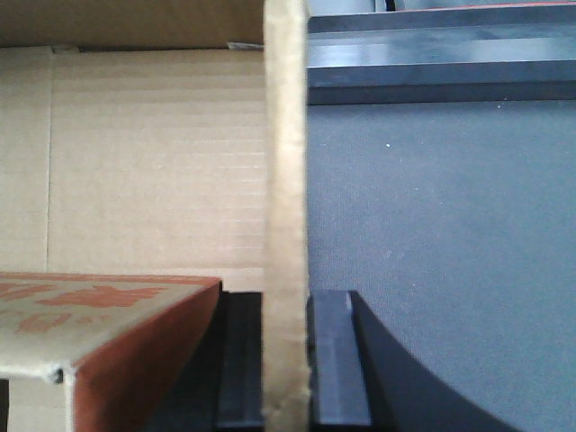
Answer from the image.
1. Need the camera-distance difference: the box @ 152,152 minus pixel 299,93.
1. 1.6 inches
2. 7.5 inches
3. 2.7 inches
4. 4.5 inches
2. 7.5 inches
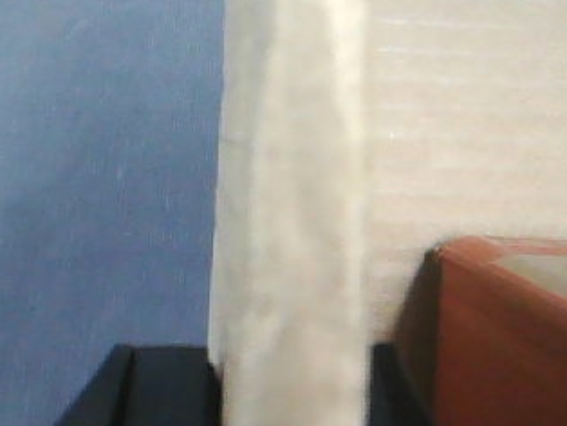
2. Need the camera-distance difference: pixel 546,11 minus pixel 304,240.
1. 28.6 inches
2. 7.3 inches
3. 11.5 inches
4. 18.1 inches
2. 7.3 inches
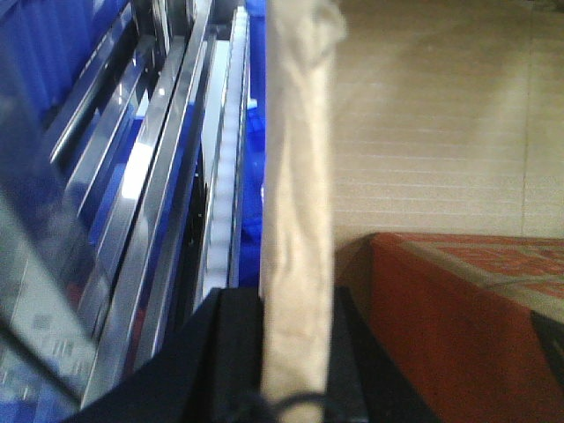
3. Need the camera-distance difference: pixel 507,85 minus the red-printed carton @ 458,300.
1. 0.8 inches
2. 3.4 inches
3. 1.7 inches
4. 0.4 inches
2. 3.4 inches
